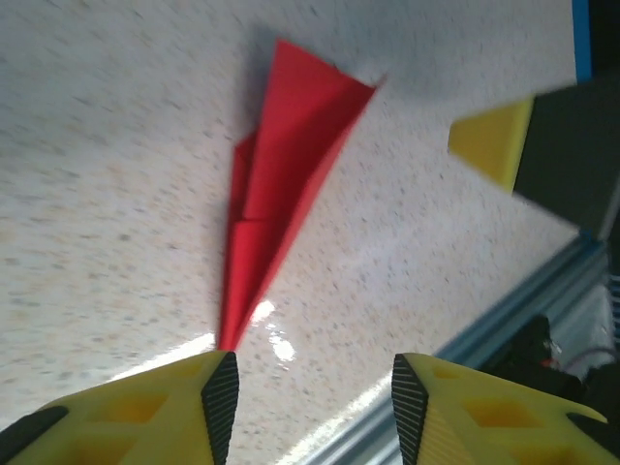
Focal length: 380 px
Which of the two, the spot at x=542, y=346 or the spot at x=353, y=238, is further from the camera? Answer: The spot at x=542, y=346
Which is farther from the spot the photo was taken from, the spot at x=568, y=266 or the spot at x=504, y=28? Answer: The spot at x=568, y=266
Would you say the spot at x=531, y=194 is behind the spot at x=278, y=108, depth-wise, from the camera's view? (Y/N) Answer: N
